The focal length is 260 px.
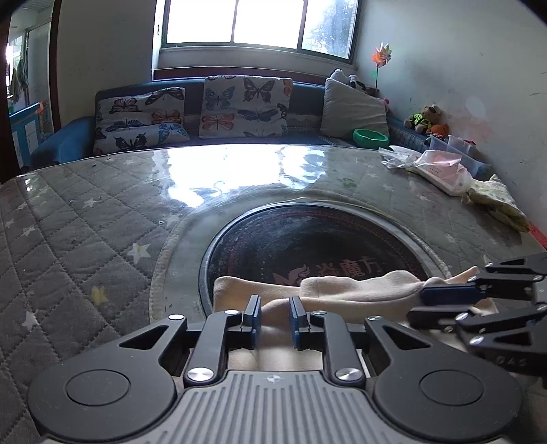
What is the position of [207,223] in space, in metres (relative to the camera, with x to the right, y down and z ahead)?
(-0.073, -0.017, 0.268)

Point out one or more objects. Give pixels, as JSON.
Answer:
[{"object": "bright window", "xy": [256, 22]}]

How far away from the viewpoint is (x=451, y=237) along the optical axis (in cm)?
30.7

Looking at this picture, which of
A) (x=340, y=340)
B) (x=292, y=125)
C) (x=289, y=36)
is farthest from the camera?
(x=289, y=36)

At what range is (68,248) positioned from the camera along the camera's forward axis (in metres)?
0.205

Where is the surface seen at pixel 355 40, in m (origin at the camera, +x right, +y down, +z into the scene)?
(0.926, -2.313, 2.151)

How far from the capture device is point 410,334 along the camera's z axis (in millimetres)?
77

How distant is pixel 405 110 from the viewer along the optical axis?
1.868m

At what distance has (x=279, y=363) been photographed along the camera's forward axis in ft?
0.463

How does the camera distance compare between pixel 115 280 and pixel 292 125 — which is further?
pixel 292 125

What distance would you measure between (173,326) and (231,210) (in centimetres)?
21.4

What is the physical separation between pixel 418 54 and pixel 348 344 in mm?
2520

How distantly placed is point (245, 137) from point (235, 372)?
1.644 m

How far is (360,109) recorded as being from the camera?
1730mm

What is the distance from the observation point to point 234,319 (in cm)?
10.6

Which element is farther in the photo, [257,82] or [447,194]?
[257,82]

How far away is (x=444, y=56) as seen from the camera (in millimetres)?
1279

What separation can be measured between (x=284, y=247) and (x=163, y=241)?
4.79 inches
